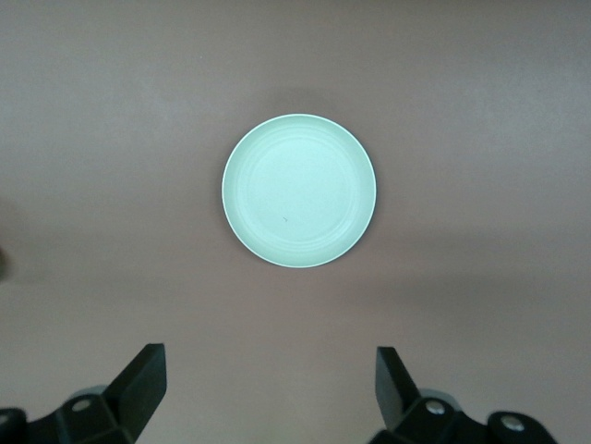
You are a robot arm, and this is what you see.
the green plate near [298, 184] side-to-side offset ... right: 16 mm
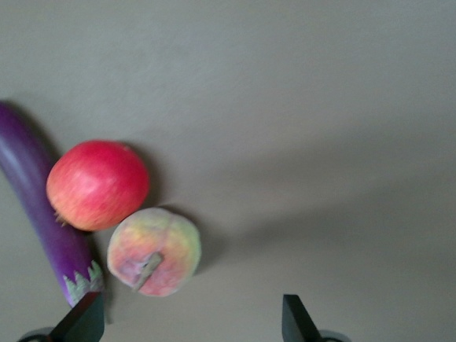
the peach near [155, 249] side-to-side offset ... left: 36 mm
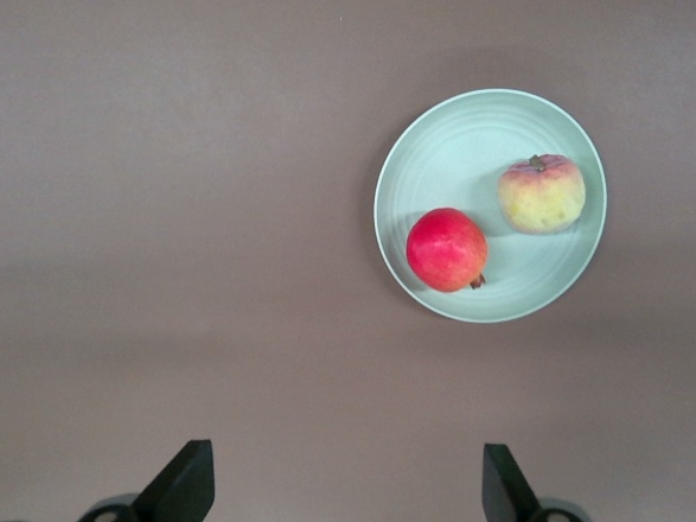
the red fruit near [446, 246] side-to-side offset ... right: 71 mm
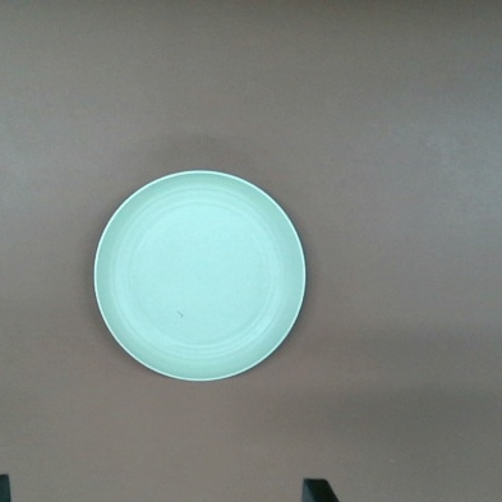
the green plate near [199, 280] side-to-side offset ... right: 21 mm
